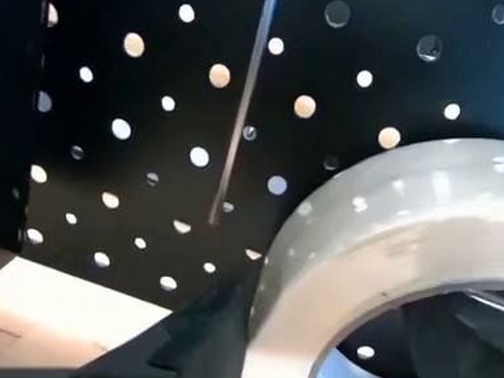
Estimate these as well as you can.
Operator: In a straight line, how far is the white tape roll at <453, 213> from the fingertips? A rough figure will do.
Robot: around 4 cm
